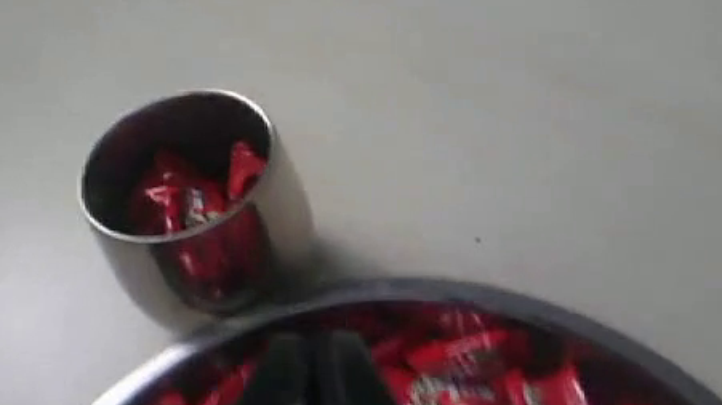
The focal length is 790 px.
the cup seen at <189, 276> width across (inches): 2.6
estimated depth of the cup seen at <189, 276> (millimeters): 252
